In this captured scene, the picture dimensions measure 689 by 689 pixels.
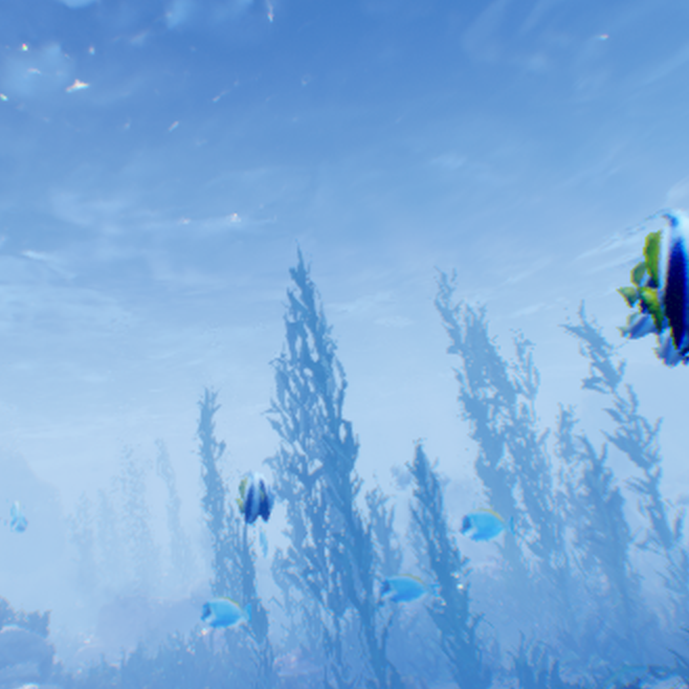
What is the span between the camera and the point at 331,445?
1164cm

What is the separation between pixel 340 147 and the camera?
1714 centimetres

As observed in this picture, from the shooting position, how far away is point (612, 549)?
43.1ft

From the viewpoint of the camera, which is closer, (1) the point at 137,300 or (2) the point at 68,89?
(2) the point at 68,89

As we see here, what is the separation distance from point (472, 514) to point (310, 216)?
14894 millimetres

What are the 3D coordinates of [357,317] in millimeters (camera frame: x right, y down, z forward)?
(398, -1339, 34017)

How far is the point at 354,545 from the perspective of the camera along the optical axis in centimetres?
1146

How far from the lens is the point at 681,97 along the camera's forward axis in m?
18.5

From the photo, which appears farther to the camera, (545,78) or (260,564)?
(260,564)

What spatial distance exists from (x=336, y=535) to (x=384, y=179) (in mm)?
11366

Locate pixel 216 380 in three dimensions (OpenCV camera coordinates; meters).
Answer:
(-8.55, 2.34, 42.87)

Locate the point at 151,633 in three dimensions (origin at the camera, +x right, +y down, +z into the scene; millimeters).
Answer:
(-6407, 9482, 21158)

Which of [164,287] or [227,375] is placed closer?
[164,287]

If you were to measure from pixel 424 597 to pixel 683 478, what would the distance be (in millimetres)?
20755

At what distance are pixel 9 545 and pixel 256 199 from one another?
27874mm

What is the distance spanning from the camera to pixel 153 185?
1689cm

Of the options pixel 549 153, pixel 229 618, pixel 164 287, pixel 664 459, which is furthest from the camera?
pixel 664 459

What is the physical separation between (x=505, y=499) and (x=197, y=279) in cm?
1372

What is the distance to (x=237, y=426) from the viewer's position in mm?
67964

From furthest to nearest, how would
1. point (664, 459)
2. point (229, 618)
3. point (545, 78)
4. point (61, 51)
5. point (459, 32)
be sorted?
point (664, 459) → point (545, 78) → point (459, 32) → point (61, 51) → point (229, 618)

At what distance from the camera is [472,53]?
1456 centimetres

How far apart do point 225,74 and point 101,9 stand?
115 inches

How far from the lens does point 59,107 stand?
1306 cm
